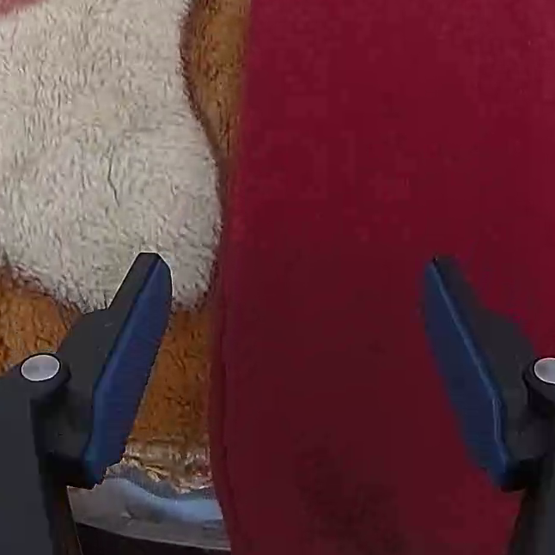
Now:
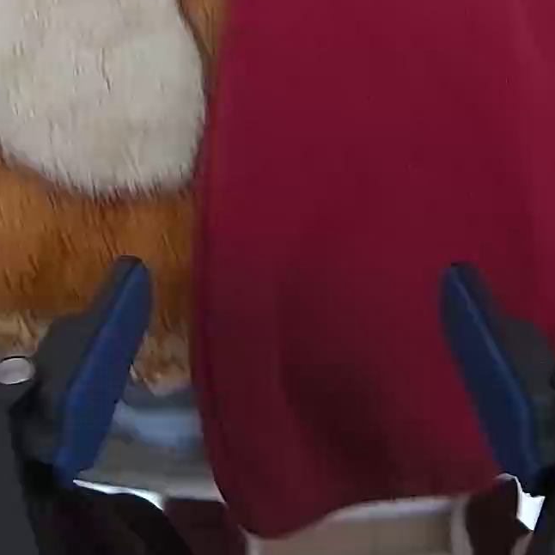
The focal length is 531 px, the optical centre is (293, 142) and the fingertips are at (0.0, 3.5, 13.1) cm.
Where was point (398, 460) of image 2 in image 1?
[420, 548]
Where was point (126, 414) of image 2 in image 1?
[154, 500]
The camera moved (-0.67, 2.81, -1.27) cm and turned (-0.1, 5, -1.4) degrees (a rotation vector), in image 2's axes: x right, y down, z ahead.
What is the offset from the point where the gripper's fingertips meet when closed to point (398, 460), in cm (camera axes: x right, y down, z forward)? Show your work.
Match in image 1: (420, 548)
Lens distortion: too large to triangulate
Depth ≈ 13.6 cm
Right of the camera ≈ 3.1 cm
Down from the camera ≈ 9.5 cm
From the fingertips = (right, down, depth) - fingertips = (3.1, 9.5, 13.6) - (0.0, 3.5, 13.1) = (3.1, 6.0, 0.5) cm
Between the fingers? no
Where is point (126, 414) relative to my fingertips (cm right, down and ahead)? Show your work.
Match in image 1: (154, 500)
Lens distortion: too large to triangulate
Depth ≈ 14.9 cm
Right of the camera ≈ -5.4 cm
Down from the camera ≈ 8.8 cm
From the fingertips = (right, down, depth) - fingertips = (-5.4, 8.8, 14.9) - (0.0, 3.5, 13.1) = (-5.4, 5.3, 1.8) cm
Between the fingers? no
